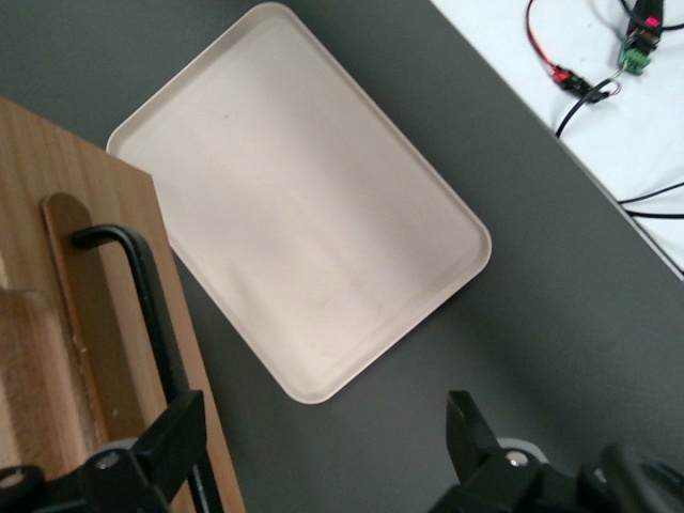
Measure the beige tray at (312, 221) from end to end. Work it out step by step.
Actual size ~ 38.8 cm
Endpoints: (184, 70), (405, 333)
Size in pixels = sqrt((405 - 184)**2 + (333 - 70)**2) = 344 px
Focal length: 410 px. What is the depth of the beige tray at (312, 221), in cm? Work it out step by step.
Depth = focal length * actual size / size in pixels = 410 * 38.8 / 344 = 46.2 cm
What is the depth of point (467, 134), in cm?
44.6
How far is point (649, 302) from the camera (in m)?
0.423
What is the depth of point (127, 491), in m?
0.080
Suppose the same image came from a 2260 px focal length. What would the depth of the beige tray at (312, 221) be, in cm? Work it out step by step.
Depth = focal length * actual size / size in pixels = 2260 * 38.8 / 344 = 254.9 cm
